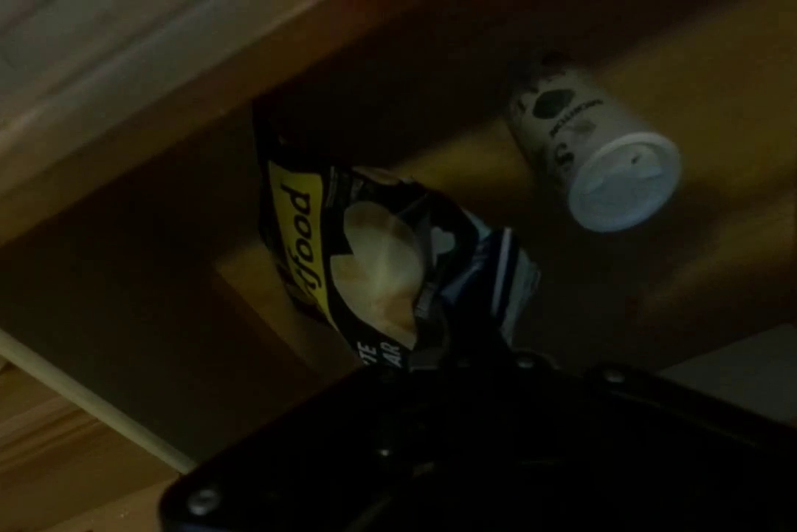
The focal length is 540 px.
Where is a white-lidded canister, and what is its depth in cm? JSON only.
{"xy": [590, 147], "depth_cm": 19.0}
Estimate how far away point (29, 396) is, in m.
0.491
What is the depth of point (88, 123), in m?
0.116
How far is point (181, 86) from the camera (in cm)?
11.2
